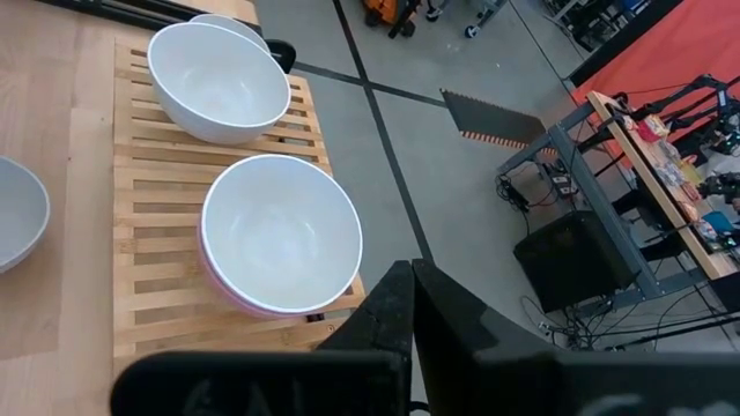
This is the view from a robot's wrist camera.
**In this picture, how far from the camera is point (x=509, y=35)?**
4.62 meters

**Would point (x=404, y=36) be more than 1.6 meters from the camera in this shot?**
yes

**When you look at this picture and think about how far things are from the camera, which would you say is nearer, point (x=435, y=306) or point (x=397, y=268)?**
point (x=435, y=306)

**Next: depth of point (x=607, y=155) minus depth of point (x=330, y=124).**
1.18 meters

**From where this photo was taken, how far away is point (x=300, y=319)?**
0.40 meters

**Work out how far point (x=397, y=268) is from point (x=607, y=155).**
3.83 meters

